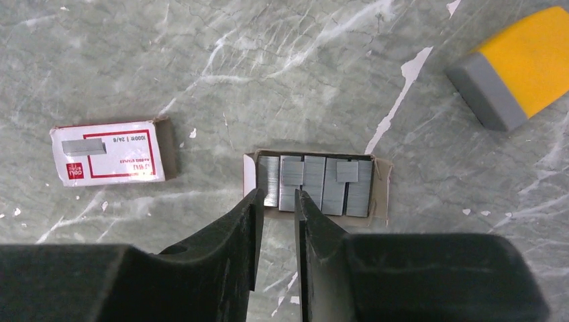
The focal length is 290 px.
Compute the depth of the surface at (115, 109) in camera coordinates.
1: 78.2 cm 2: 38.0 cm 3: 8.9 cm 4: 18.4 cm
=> 4
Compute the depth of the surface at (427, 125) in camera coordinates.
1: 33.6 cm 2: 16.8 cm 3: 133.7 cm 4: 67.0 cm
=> 2
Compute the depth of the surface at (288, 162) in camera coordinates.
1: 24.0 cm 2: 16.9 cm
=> 2
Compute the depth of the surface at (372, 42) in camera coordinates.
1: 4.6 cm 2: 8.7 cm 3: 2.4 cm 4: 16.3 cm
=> 4
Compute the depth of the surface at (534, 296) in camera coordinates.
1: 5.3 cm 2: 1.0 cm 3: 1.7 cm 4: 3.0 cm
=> 4
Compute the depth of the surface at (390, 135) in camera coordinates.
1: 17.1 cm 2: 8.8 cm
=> 1
